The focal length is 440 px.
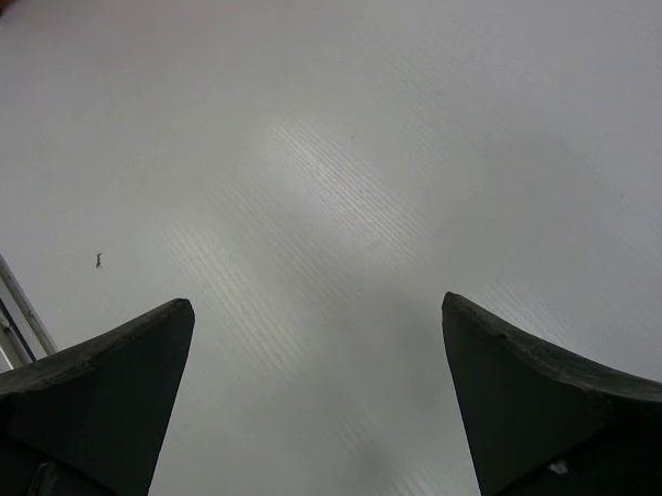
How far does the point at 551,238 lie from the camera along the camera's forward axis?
10.71 inches

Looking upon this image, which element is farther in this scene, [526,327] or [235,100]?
[235,100]

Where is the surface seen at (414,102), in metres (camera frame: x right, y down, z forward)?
(0.060, -0.105, 0.311)

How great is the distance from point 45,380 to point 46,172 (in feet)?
1.227

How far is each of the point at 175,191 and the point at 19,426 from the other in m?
0.297

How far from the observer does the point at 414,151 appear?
305mm

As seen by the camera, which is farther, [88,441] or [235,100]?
[235,100]

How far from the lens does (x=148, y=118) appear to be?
36.5cm

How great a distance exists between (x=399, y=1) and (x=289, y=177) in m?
0.160

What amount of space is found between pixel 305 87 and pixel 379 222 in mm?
125

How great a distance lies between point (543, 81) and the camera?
293 millimetres

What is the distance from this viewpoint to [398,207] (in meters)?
0.300

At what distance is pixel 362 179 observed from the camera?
310 millimetres

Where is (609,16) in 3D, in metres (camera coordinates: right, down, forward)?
(0.188, -0.156, 0.290)

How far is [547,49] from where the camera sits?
29.6 centimetres

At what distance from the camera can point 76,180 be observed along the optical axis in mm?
371

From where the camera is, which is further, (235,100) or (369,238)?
(235,100)

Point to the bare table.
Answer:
(340,149)
